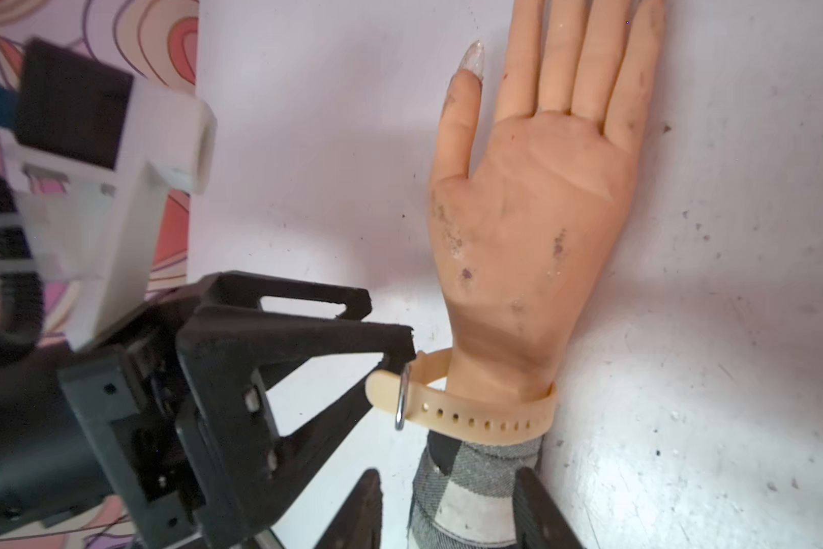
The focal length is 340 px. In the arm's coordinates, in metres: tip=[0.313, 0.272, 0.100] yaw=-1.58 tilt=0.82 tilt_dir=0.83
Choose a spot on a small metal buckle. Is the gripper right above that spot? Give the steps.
Small metal buckle: at (406, 372)
Where the gripper would land: (530, 439)
Error right in the image ≈ -0.031 m
Error up in the image ≈ 0.025 m
Image right, in the arm's axes = (cos(yaw), sin(yaw)) = (cos(-1.58), sin(-1.58)) = (-0.009, -1.000)
Image up, in the arm's axes = (-sin(yaw), cos(yaw)) = (1.000, -0.009)
Move = error right × image right + error up × image up = -0.031 × (-0.009, -1.000) + 0.025 × (1.000, -0.009) = (0.025, 0.031) m
Target = tip + move = (0.313, 0.272) + (0.025, 0.031) = (0.338, 0.303) m
Distance to move = √(0.025² + 0.031²) = 0.040 m
Lined up (within 0.02 m)? 0.040 ≥ 0.02, so no
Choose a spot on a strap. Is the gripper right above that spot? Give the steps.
Strap: at (491, 423)
Where the gripper would land: (530, 439)
Error right in the image ≈ -0.008 m
Error up in the image ≈ 0.007 m
Image right, in the arm's axes = (cos(yaw), sin(yaw)) = (cos(-1.58), sin(-1.58)) = (-0.009, -1.000)
Image up, in the arm's axes = (-sin(yaw), cos(yaw)) = (1.000, -0.009)
Move = error right × image right + error up × image up = -0.008 × (-0.009, -1.000) + 0.007 × (1.000, -0.009) = (0.007, 0.008) m
Target = tip + move = (0.313, 0.272) + (0.007, 0.008) = (0.320, 0.280) m
Distance to move = √(0.007² + 0.008²) = 0.011 m
Lined up (within 0.02 m)? 0.011 < 0.02, so yes
